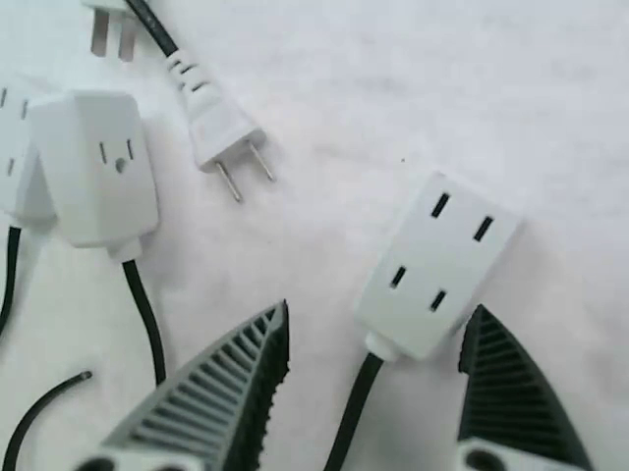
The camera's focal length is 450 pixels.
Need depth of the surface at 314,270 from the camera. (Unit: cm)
15.0 centimetres
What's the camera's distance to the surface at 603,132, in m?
0.122 metres
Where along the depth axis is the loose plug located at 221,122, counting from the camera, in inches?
5.8 inches
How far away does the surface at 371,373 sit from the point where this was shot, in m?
0.142 metres
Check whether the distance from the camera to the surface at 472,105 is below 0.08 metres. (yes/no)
no
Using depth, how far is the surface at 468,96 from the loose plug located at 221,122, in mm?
77 millimetres
